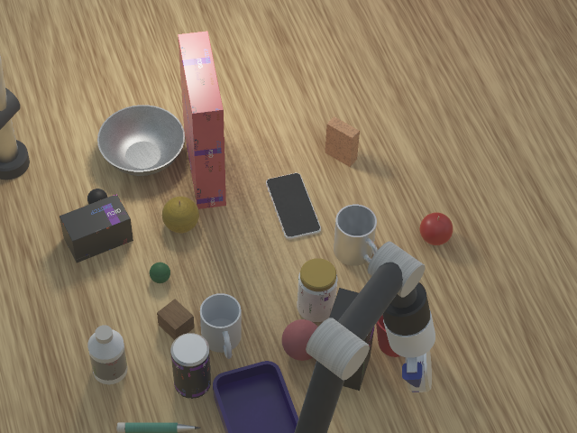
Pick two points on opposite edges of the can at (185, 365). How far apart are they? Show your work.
Actual size ≈ 6.3 cm
Edge pixels: (172, 367), (209, 364)
Apparent size = sqrt((209 - 172)^2 + (367 - 364)^2) = 37 px
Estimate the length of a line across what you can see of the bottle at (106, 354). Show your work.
Actual size ≈ 6.1 cm
Edge pixels: (90, 358), (124, 351)
Apparent size = sqrt((124 - 90)^2 + (358 - 351)^2) = 35 px
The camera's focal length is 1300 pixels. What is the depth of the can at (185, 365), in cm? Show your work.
Depth = focal length * actual size / apparent size = 1300 * 6.3 / 37 = 221.4 cm
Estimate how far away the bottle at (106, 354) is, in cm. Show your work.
Depth = focal length * actual size / apparent size = 1300 * 6.1 / 35 = 226.6 cm
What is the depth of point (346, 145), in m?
2.582
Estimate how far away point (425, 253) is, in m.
2.505
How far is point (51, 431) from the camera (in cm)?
226.3
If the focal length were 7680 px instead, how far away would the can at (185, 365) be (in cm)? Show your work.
Depth = focal length * actual size / apparent size = 7680 * 6.3 / 37 = 1307.7 cm
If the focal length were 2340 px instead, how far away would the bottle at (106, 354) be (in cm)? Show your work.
Depth = focal length * actual size / apparent size = 2340 * 6.1 / 35 = 407.8 cm
